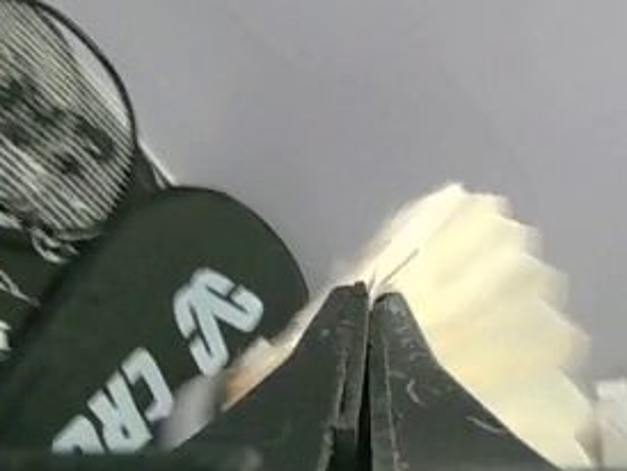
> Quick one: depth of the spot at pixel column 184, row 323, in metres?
Approximately 0.74 metres.
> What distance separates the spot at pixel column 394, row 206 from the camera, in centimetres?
It's 84 centimetres away.
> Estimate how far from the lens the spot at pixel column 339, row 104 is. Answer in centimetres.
Roughly 81 centimetres.
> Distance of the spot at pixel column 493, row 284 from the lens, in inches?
The camera is 7 inches from the spot at pixel column 493, row 284.
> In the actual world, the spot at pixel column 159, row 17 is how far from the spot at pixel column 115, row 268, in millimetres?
I get 256 millimetres.
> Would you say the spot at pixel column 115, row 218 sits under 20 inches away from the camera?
No
